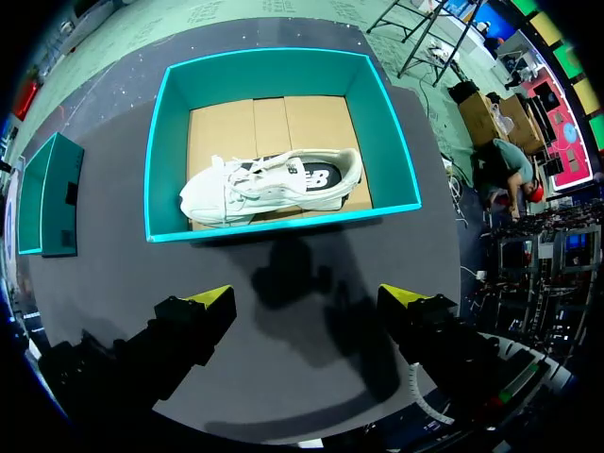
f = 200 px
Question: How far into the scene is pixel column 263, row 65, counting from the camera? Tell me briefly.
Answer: Looks like 10.9 inches.

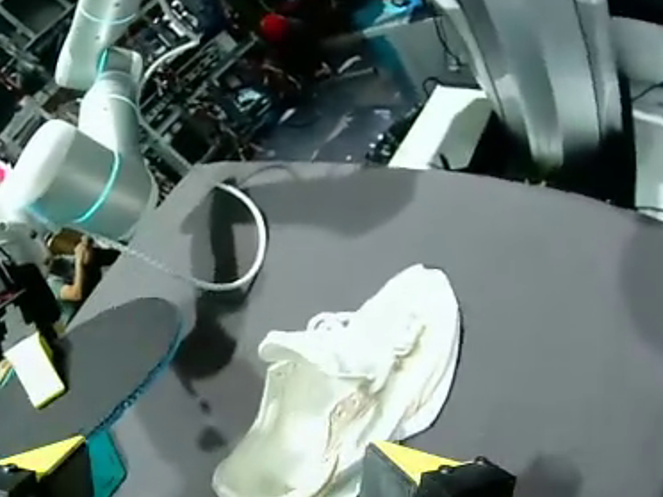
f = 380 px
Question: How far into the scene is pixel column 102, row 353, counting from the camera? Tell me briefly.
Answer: Looks like 6.8 inches.

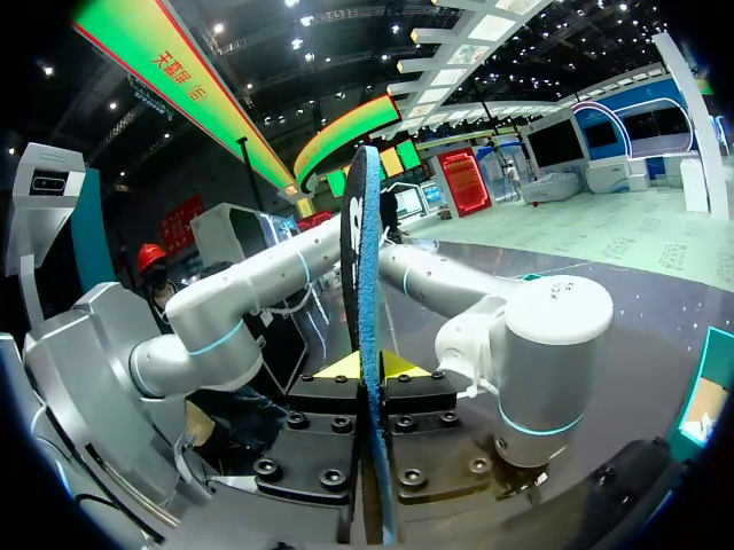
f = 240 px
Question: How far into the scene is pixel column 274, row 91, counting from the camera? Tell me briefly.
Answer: Looks like 224.4 inches.

